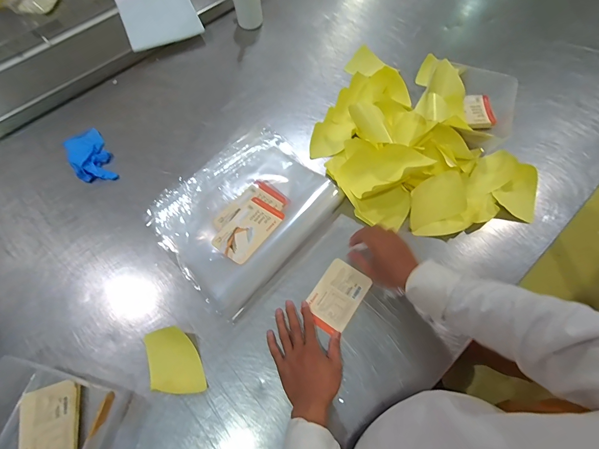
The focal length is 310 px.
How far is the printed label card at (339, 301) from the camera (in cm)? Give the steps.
Edge pixels: (356, 269), (317, 326)
Physical size ≈ 12.9 cm
Size in the image = √((356 - 317)² + (326 - 269)²) = 69 px
Distance = focal length · physical size / size in the image = 310 · 12.9 / 69 = 58.0 cm
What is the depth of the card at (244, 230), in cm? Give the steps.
Edge pixels: (270, 205), (224, 255)
Physical size ≈ 13.1 cm
Size in the image = √((270 - 224)² + (255 - 205)²) = 68 px
Distance = focal length · physical size / size in the image = 310 · 13.1 / 68 = 59.7 cm
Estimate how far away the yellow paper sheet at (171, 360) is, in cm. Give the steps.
Edge pixels: (175, 325), (175, 394)
Physical size ≈ 11.5 cm
Size in the image = 394 - 325 = 69 px
Distance = focal length · physical size / size in the image = 310 · 11.5 / 69 = 51.7 cm
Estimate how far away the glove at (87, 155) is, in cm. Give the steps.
Edge pixels: (91, 128), (114, 180)
Physical size ≈ 13.0 cm
Size in the image = √((114 - 91)² + (180 - 128)²) = 57 px
Distance = focal length · physical size / size in the image = 310 · 13.0 / 57 = 70.7 cm
